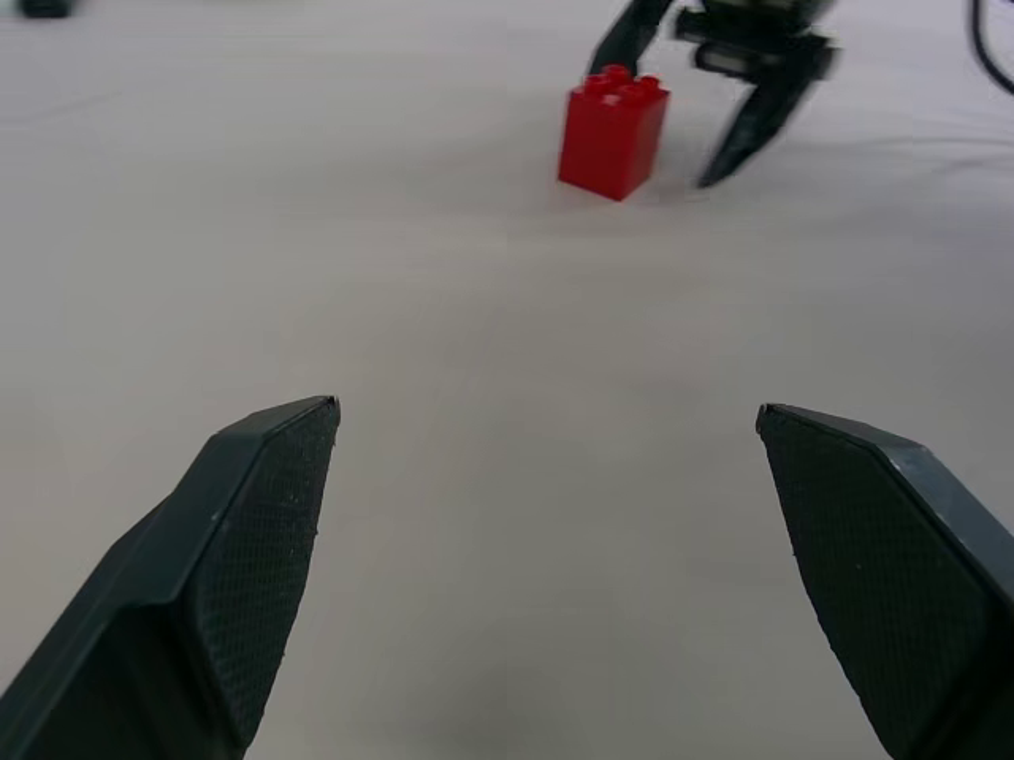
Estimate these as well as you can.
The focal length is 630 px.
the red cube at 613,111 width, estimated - 4.1 centimetres.
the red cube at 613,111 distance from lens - 25.5 centimetres.
